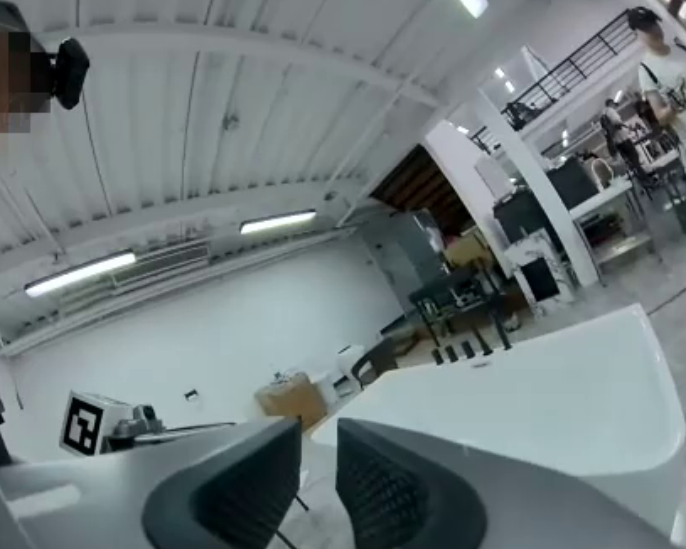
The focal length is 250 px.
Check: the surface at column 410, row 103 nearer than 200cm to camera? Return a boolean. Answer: False
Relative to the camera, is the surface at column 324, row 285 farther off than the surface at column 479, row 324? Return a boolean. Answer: True
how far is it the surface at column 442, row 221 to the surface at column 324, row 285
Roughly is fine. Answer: 279cm.
